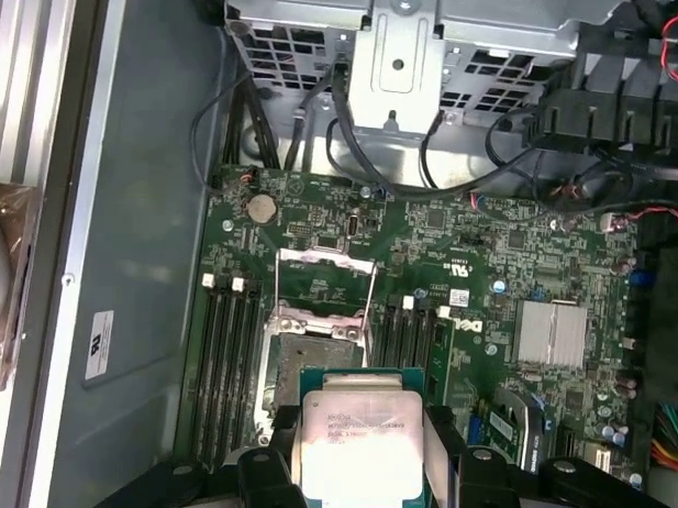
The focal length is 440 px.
The spot at pixel x=581, y=357 is how far from the camera? Roughly is fine. 29 cm
Tell me the distance between the spot at pixel x=581, y=357 and the spot at pixel x=506, y=105. Roughly is fine. 18 cm
Can you tell if the spot at pixel x=71, y=490 is closer to the camera than the spot at pixel x=279, y=262? yes
Is the spot at pixel x=406, y=136 located more distant from the camera compared to the spot at pixel x=506, y=105? no
The spot at pixel x=545, y=102 is how far from the spot at pixel x=477, y=271? Roughly is fine. 12 cm
What's the 3D distance the spot at pixel x=279, y=262 to the spot at pixel x=406, y=136? Roughly is fine. 12 cm
